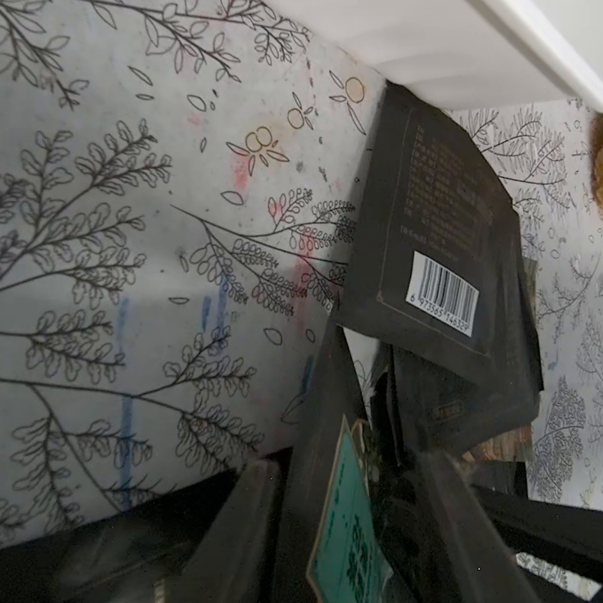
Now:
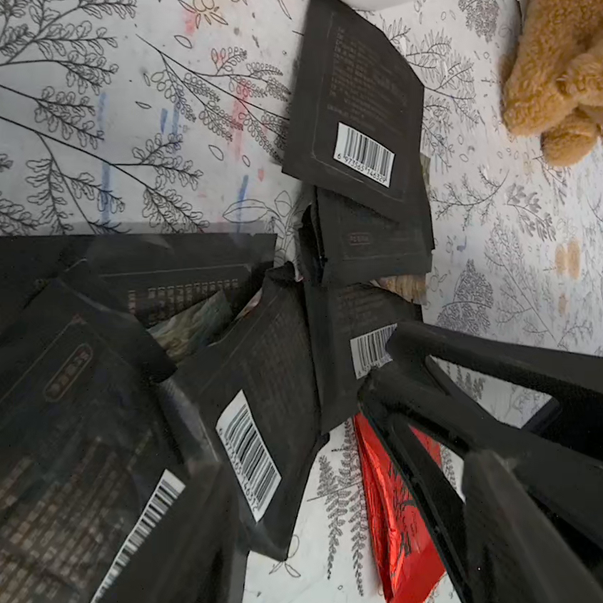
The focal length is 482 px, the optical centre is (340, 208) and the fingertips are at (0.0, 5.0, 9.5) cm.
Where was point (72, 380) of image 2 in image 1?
out of view
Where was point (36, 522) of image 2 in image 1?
out of view
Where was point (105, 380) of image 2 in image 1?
out of view
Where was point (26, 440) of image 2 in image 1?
out of view
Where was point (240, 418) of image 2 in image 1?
out of view
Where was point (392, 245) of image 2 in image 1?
[489, 405]
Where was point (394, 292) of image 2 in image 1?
[491, 463]
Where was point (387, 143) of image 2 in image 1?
[471, 276]
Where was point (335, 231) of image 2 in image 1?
[415, 409]
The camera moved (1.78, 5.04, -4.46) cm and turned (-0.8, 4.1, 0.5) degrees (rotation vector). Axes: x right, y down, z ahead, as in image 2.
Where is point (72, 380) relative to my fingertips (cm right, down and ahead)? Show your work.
Same point in image 1: out of view, so can't triangulate
Depth: about 13.2 cm
Right of the camera: about -7.4 cm
Down from the camera: about 4.4 cm
Offset = (right, down, depth) - fingertips = (-7.4, 4.4, 13.2) - (0.0, 5.0, 9.5) = (-7.4, -0.6, 3.7) cm
Is that point where the fingertips would close? no
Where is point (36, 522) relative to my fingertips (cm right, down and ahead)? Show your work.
Same point in image 1: out of view, so can't triangulate
Depth: about 11.9 cm
Right of the camera: about -7.5 cm
Down from the camera: about 7.3 cm
Offset = (right, down, depth) - fingertips = (-7.5, 7.3, 11.9) - (0.0, 5.0, 9.5) = (-7.5, 2.3, 2.4) cm
Is that point where the fingertips would close? no
